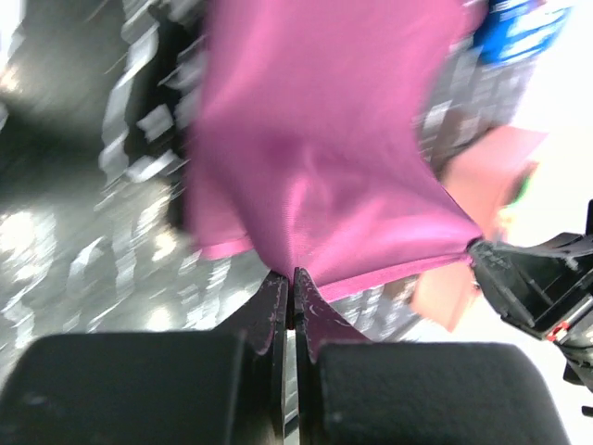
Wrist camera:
[request] How far does the camera sit from the point at (112, 48)?
A: 5.5 inches
B: 3.4 inches
[reply] A: 5.5 inches
[request] Say the depth of the point at (11, 230).
A: 10.6 inches
B: 5.4 inches
[reply] B: 5.4 inches
[request] If I drew a straight line from the point at (246, 374) to the point at (270, 16), how long would it be?
A: 7.6 inches
B: 4.6 inches
[reply] A: 7.6 inches
